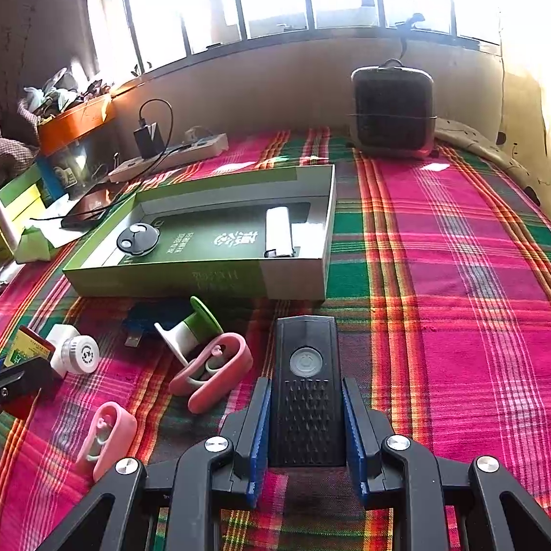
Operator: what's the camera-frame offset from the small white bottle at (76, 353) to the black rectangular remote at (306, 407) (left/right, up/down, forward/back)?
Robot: 6.0 inches to the right / 0.3 inches down / 2.1 inches back.
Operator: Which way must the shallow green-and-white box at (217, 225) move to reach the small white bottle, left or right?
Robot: Left.
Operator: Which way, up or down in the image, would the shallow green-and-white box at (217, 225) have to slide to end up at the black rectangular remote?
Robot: Down.
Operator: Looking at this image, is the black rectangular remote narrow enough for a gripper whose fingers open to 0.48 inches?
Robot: No.
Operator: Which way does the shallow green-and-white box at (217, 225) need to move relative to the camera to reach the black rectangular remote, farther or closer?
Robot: Closer.
